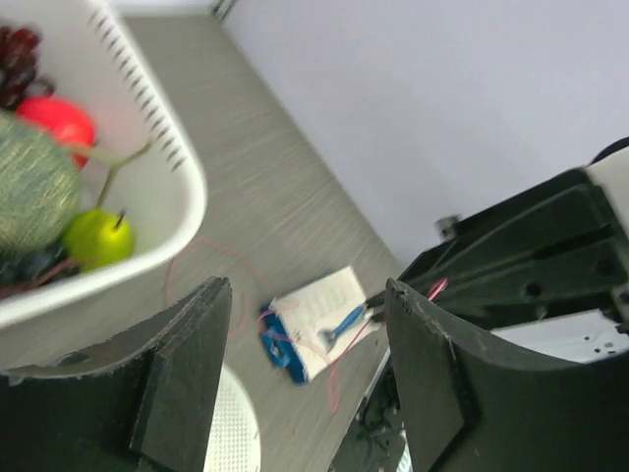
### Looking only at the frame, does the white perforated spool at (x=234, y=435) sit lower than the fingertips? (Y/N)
Y.

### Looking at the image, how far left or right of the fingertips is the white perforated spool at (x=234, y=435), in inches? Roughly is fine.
Estimate: 3in left.

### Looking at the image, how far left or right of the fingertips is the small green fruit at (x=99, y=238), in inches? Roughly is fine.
Estimate: 7in left.

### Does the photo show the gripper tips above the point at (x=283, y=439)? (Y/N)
Y.

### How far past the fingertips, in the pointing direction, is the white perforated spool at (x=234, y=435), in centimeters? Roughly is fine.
Looks like 1cm.

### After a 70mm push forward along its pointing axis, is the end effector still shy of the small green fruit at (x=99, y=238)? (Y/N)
Y

